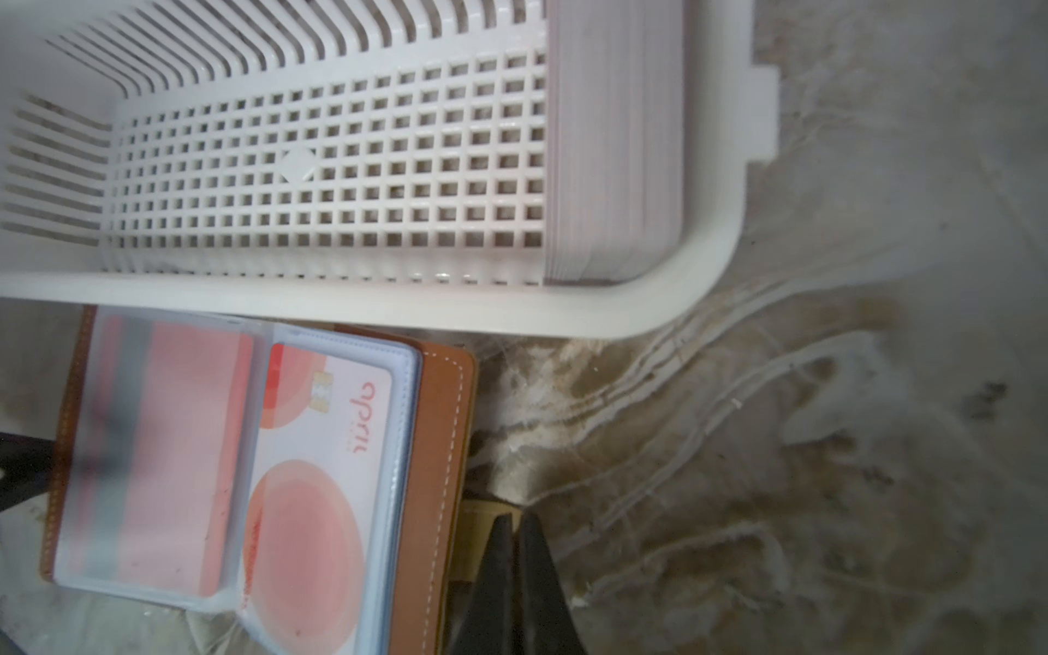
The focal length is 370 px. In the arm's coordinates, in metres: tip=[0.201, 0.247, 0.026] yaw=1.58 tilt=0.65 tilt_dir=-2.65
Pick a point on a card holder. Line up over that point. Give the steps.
Card holder: pixel (442, 453)
Where the gripper would land: (526, 516)
Error right in the image ≈ -0.019 m
Error up in the image ≈ 0.018 m
Image right, in the arm's axes = (cos(yaw), sin(yaw)) = (cos(1.58), sin(1.58)) = (-0.009, 1.000)
Image up, in the arm's axes = (-sin(yaw), cos(yaw)) = (-1.000, -0.009)
Move = error right × image right + error up × image up = -0.019 × (-0.009, 1.000) + 0.018 × (-1.000, -0.009) = (-0.018, -0.019) m
Goal = tip + move = (0.201, 0.247) + (-0.018, -0.019) = (0.183, 0.228) m
Distance to move = √((-0.018)² + (-0.019)²) = 0.026 m
Lined up to begin with (within 0.02 m)? 0.026 ≥ 0.02, so no
